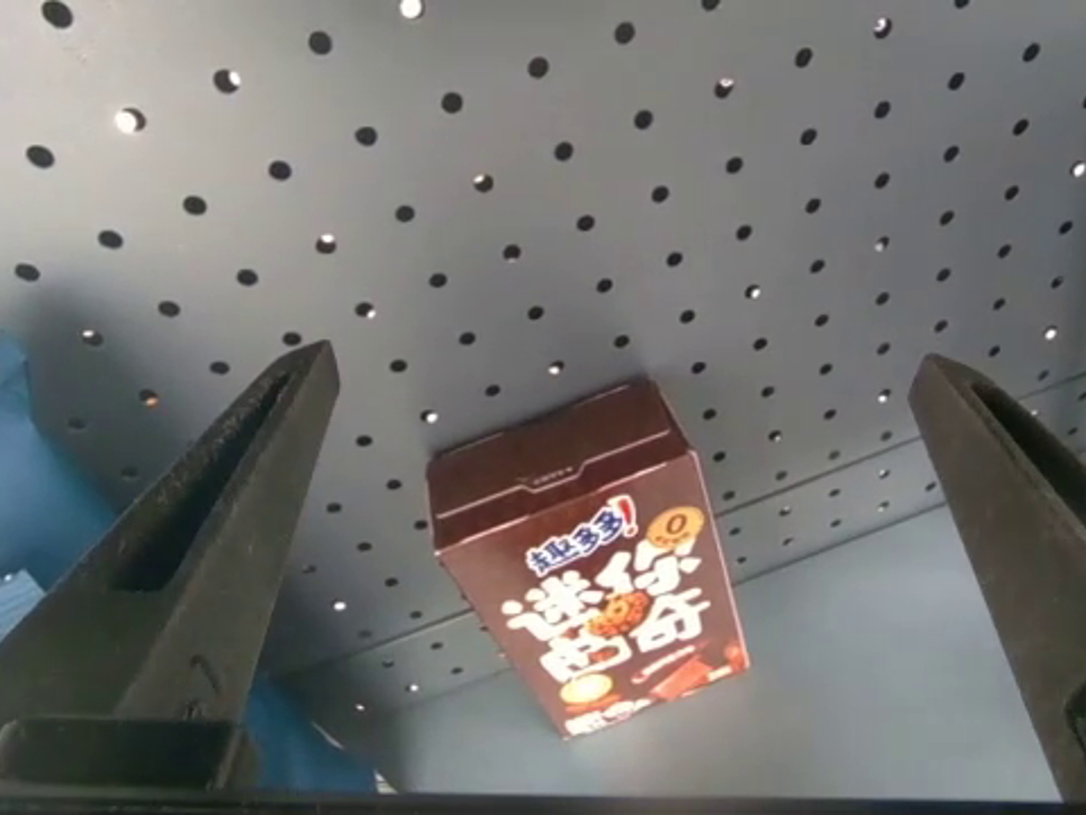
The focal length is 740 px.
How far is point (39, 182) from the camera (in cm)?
19.1
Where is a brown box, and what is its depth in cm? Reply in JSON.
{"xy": [578, 546], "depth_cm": 25.0}
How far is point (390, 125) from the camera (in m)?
0.201
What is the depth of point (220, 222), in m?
0.207
